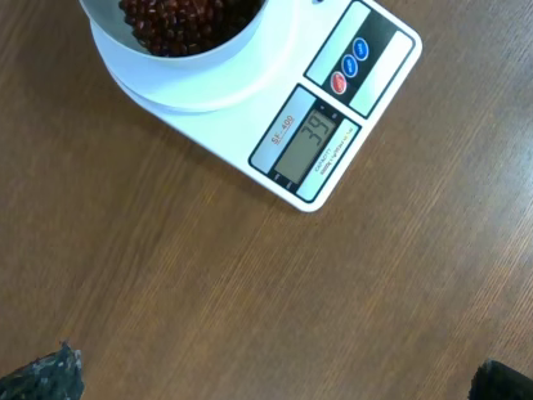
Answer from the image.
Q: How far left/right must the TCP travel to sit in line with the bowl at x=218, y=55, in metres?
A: 0.038 metres to the left to line up with the bowl at x=218, y=55.
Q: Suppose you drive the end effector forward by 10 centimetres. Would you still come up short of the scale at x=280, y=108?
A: Yes
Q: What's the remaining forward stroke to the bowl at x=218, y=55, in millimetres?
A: 197 millimetres along the approach axis.
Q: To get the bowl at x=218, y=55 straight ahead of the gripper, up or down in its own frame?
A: In the gripper's own frame, pointing straight at the bowl at x=218, y=55 requires the gripper to move up.
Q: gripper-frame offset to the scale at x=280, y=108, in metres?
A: Using the gripper's own axes, the move from the fingertips to the scale at x=280, y=108 is 0.002 metres to the left, 0.021 metres up and 0.232 metres forward.
